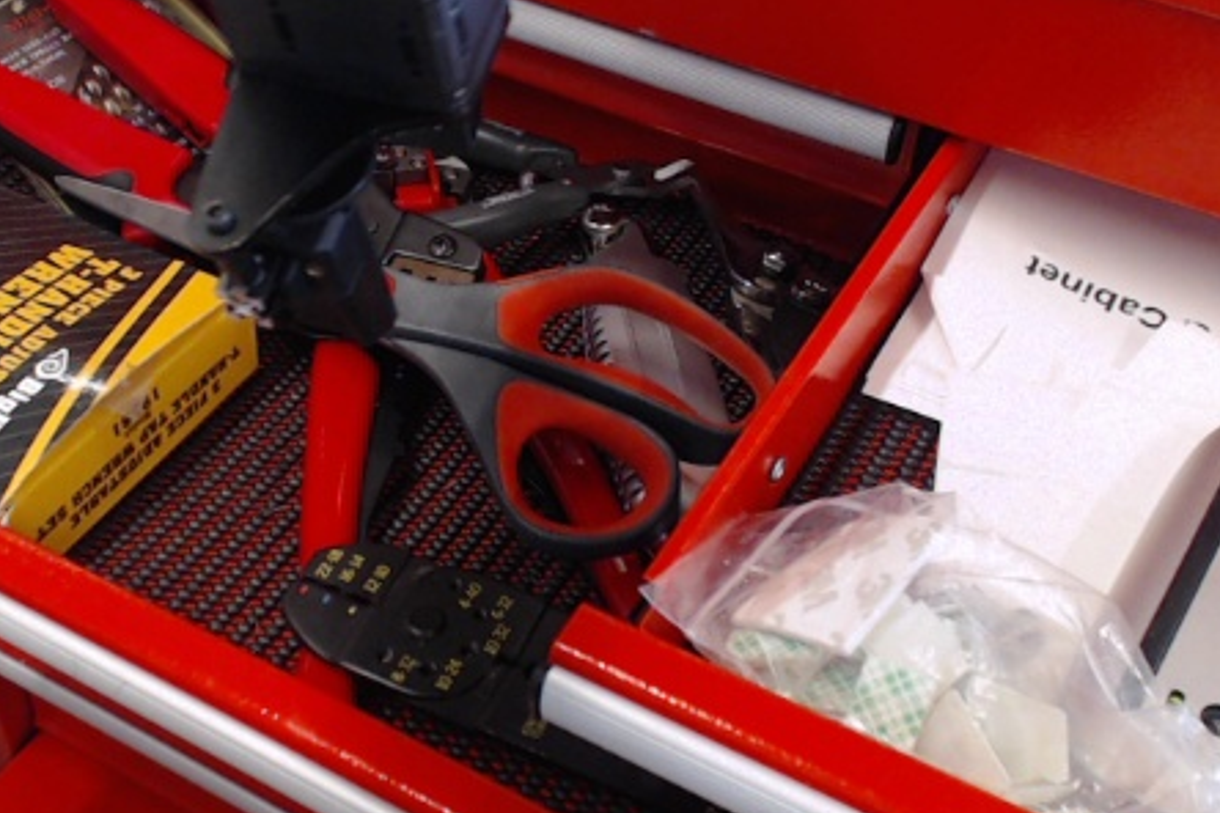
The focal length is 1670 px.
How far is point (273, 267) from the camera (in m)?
0.308
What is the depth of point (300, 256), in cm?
30.4
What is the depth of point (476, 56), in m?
0.291
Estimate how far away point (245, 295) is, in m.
0.306
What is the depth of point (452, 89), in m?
0.291
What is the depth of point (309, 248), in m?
0.305
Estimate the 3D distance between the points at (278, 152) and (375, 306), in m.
0.046
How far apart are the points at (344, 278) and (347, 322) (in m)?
0.015
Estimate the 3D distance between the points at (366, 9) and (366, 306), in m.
0.068
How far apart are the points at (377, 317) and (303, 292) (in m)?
0.026
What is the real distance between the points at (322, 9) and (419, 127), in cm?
2.9
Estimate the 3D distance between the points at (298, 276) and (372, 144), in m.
0.029
